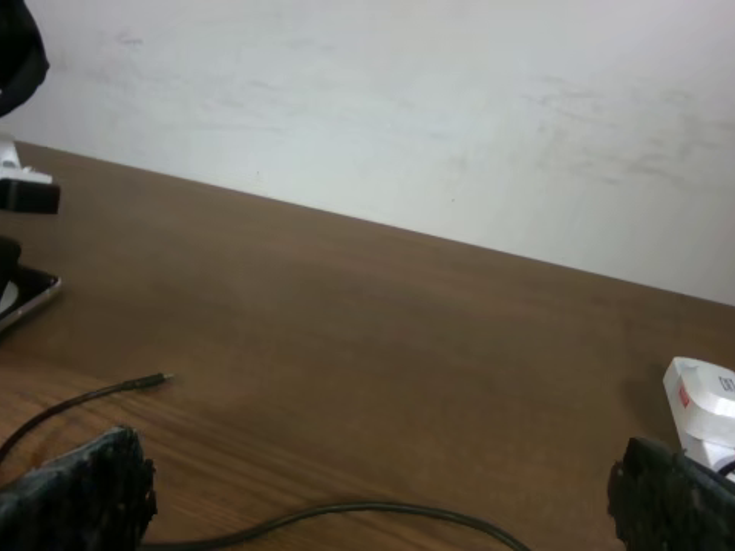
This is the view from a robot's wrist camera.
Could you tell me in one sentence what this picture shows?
A brown wooden surface against a scuffed pale wall, with dark cables lying on it, a white device at the right edge, some black and white items at the left edge, and two dark gripper fingers in the bottom corners.
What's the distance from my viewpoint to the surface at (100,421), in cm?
about 31.9 centimeters
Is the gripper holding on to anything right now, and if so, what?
Nothing that can be seen between its fingers.
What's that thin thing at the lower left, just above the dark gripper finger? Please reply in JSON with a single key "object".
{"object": "a black cable ending in a thin plug with a metal tip"}
